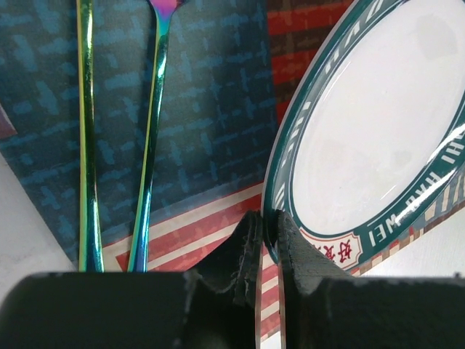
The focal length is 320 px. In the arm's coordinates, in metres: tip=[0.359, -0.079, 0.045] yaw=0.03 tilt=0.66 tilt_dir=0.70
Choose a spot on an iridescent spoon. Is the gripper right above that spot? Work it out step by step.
Iridescent spoon: at (142, 240)
Where the gripper would land: (245, 192)
Error right in the image ~ -0.056 m
Error up in the image ~ -0.008 m
Image right, in the arm's axes = (cos(yaw), sin(yaw)) = (cos(0.03), sin(0.03)) = (1.000, 0.030)
Image up, in the arm's axes = (-sin(yaw), cos(yaw)) = (-0.030, 1.000)
Move = error right * image right + error up * image up = -0.056 * (1.000, 0.030) + (-0.008) * (-0.030, 1.000) = (-0.056, -0.010) m
New position = tip + move = (0.359, -0.079) + (-0.056, -0.010) = (0.303, -0.089) m
Length of the move = sqrt((-0.056)**2 + (-0.010)**2) = 0.057 m
Lined up (within 0.02 m)? 0.057 >= 0.02, so no
